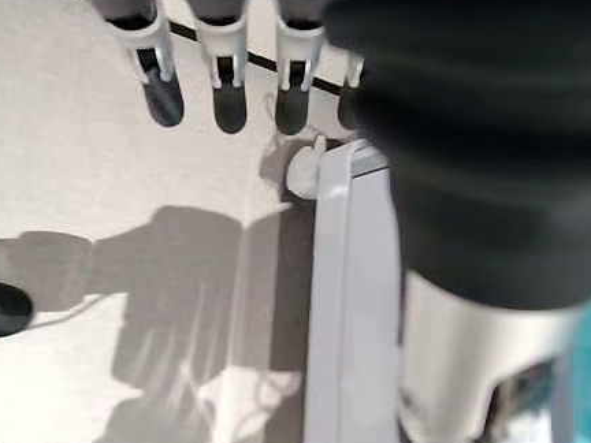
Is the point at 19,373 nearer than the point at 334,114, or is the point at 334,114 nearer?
the point at 19,373

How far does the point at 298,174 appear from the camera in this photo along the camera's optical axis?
68.3 centimetres

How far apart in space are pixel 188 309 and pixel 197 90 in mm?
331

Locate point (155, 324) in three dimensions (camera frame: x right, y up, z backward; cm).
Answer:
(-19.2, -14.1, -54.7)

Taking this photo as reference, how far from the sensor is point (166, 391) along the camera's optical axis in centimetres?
53.2

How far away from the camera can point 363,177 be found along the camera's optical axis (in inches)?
21.10

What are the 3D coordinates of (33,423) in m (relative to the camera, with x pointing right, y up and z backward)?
(-0.309, -0.237, -0.451)

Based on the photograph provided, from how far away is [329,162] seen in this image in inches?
24.21

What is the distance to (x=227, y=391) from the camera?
573 millimetres

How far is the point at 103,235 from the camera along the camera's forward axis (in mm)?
540

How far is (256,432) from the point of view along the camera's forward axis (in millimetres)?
578

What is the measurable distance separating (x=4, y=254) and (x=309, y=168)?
0.432 meters

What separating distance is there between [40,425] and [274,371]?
315 mm

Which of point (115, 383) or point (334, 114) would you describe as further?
point (334, 114)

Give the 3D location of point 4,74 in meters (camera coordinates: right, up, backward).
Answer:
(-0.367, 0.184, -0.527)

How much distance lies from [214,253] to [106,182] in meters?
0.177

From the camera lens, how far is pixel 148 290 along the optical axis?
55.3cm

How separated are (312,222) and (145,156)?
0.919 feet

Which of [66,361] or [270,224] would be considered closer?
[66,361]

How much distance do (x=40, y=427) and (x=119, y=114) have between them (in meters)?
0.416

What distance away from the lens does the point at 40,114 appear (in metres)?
0.536
